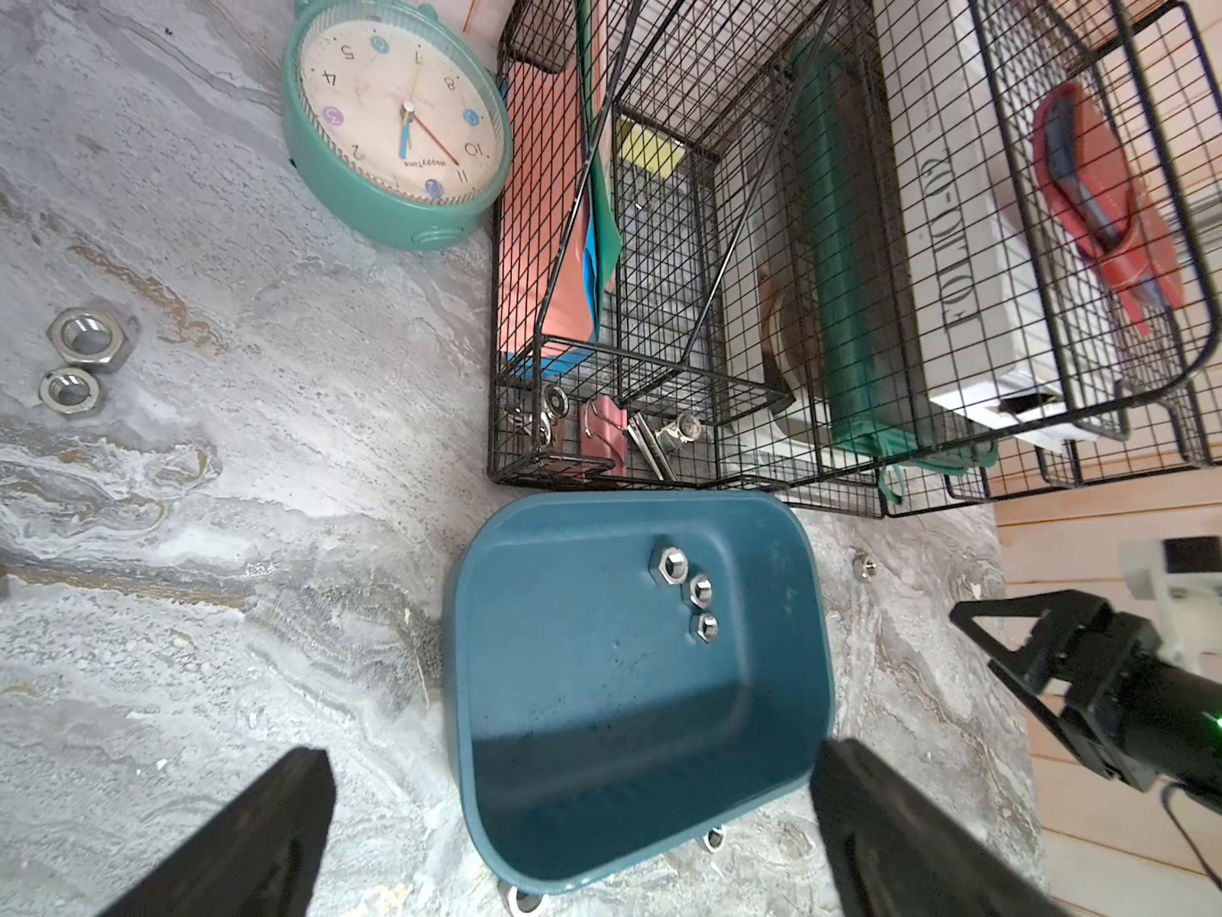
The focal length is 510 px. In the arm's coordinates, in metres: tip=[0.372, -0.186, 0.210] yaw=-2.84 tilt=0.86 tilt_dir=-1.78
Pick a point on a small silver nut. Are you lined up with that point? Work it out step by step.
Small silver nut: at (69, 390)
Spot straight below the gripper: (384, 666)
Gap right in the picture ≈ -0.138 m
Gap up in the picture ≈ 0.112 m
Picture right, in the arm's axes = (cos(yaw), sin(yaw)) = (cos(-2.84), sin(-2.84)) = (-0.955, -0.297)
Picture up, in the arm's axes = (-sin(yaw), cos(yaw)) = (0.297, -0.955)
Move = gap right × picture right + gap up × picture up = -0.138 × (-0.955, -0.297) + 0.112 × (0.297, -0.955) = (0.165, -0.066) m
Target = tip + move = (0.372, -0.186) + (0.165, -0.066) = (0.537, -0.252) m
Length of the move = √(0.165² + (-0.066)²) = 0.178 m
Lined up (within 0.02 m)? 0.178 ≥ 0.02, so no
